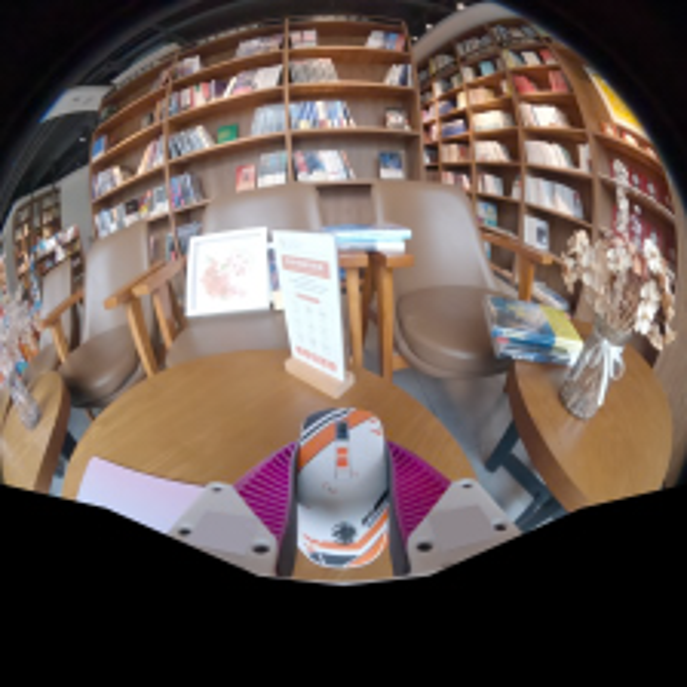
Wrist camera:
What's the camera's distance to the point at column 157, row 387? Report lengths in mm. 374
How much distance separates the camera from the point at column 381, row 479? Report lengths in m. 0.125
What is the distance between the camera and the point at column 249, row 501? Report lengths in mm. 88
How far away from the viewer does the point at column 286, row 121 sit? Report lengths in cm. 117.8
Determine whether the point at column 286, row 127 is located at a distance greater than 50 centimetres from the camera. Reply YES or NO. YES
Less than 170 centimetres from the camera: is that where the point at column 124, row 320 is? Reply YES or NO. YES
